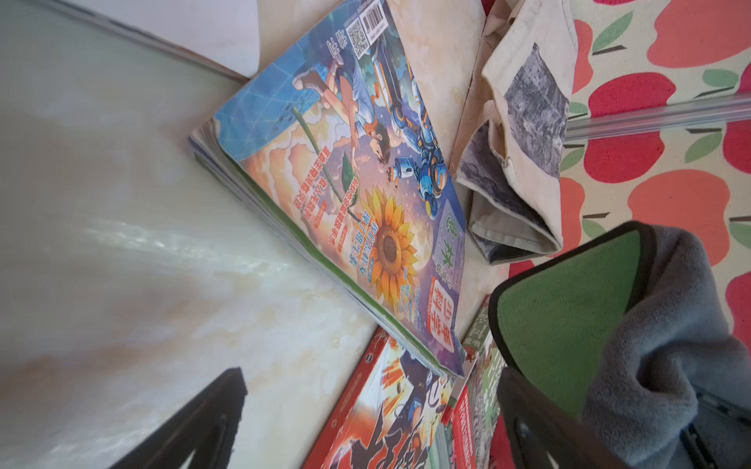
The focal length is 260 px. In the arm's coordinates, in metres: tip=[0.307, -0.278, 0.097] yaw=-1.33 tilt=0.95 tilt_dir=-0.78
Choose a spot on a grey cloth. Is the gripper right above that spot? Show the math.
Grey cloth: pixel (671, 347)
Going straight down, the gripper lands at: (265, 326)
Offset right in the image ≈ 0.185 m
Offset up in the image ≈ -0.025 m
Image right, in the arm's axes = (cos(yaw), sin(yaw)) = (cos(-1.33), sin(-1.33)) = (0.238, -0.971)
Image up, in the arm's axes = (-sin(yaw), cos(yaw)) = (0.971, 0.238)
Move = offset right × image right + offset up × image up = 0.185 × (0.238, -0.971) + (-0.025) × (0.971, 0.238) = (0.020, -0.186) m
New position = tip + move = (0.307, -0.278) + (0.020, -0.186) = (0.327, -0.464) m
Distance to move = √(0.020² + (-0.186)²) = 0.187 m
Lined up (within 0.02 m)? 0.187 ≥ 0.02, so no
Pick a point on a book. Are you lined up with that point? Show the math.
Book: pixel (319, 144)
Going straight down, the gripper lands at: (265, 326)
Offset right in the image ≈ 0.027 m
Offset up in the image ≈ 0.095 m
Image right, in the arm's axes = (cos(yaw), sin(yaw)) = (cos(-1.33), sin(-1.33)) = (0.238, -0.971)
Image up, in the arm's axes = (-sin(yaw), cos(yaw)) = (0.971, 0.238)
Move = offset right × image right + offset up × image up = 0.027 × (0.238, -0.971) + 0.095 × (0.971, 0.238) = (0.099, -0.004) m
New position = tip + move = (0.307, -0.278) + (0.099, -0.004) = (0.406, -0.282) m
Distance to move = √(0.099² + (-0.004)²) = 0.099 m
Lined up (within 0.02 m)? 0.099 ≥ 0.02, so no
